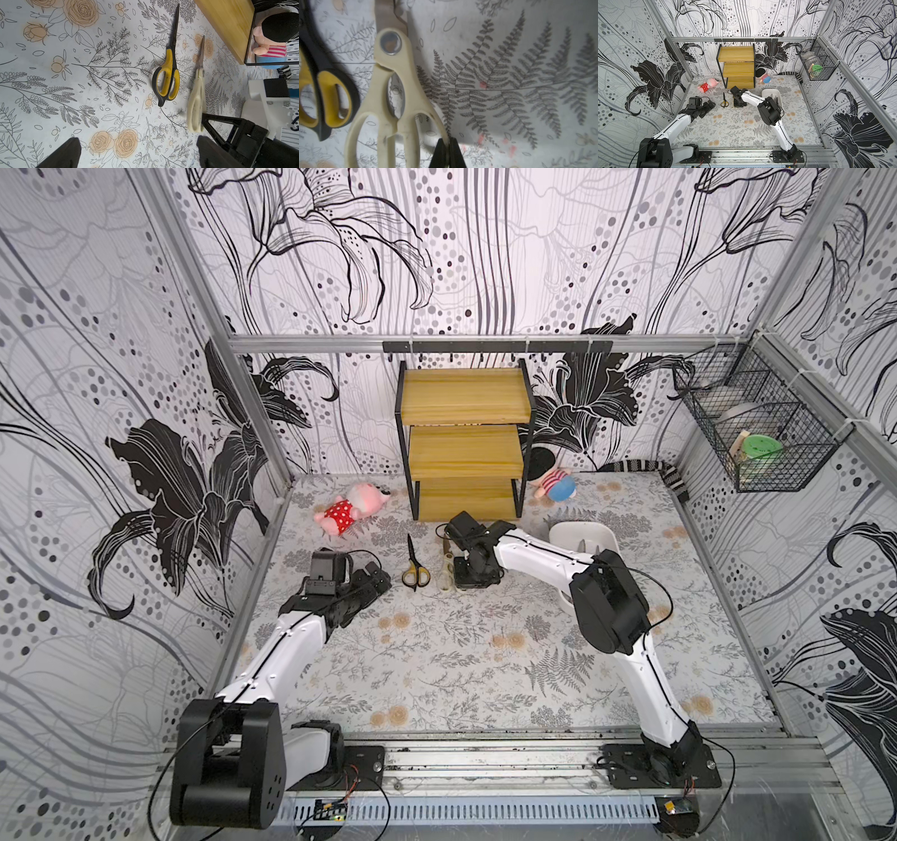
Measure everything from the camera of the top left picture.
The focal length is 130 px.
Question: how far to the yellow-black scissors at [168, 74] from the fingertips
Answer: 14.0 cm from the fingertips.

